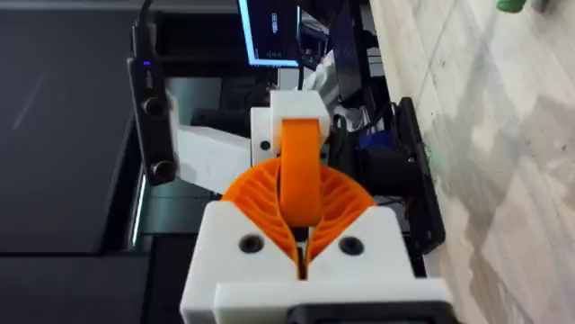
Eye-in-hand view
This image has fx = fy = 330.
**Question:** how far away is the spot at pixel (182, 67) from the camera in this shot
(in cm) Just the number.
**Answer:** 352.2

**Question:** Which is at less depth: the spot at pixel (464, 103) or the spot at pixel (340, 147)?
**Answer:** spot at pixel (464, 103)

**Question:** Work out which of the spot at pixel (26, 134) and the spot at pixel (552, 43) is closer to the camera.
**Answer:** spot at pixel (552, 43)

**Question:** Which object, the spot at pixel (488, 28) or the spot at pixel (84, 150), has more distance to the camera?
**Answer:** spot at pixel (84, 150)

